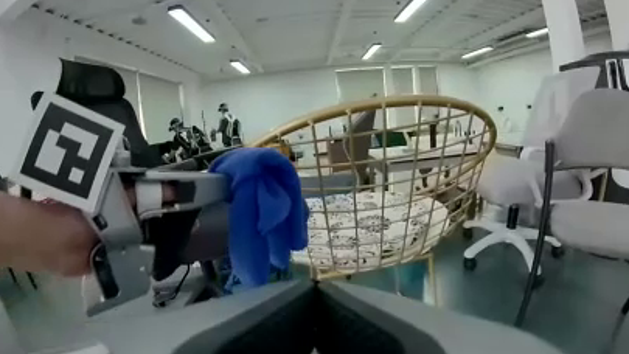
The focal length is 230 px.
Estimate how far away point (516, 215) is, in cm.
92.0
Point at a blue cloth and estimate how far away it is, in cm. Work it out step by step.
Position in the image: (267, 201)
Edges: (231, 221), (305, 204)
Size in pixels = √((305 − 231)² + (221 − 204)²) = 76 px
Real size ≈ 7.4 cm
Distance from the camera = focal length × real size ÷ size in pixels = 230 × 7.4 ÷ 76 = 22.4 cm
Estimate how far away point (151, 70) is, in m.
4.175
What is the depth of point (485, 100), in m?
4.979
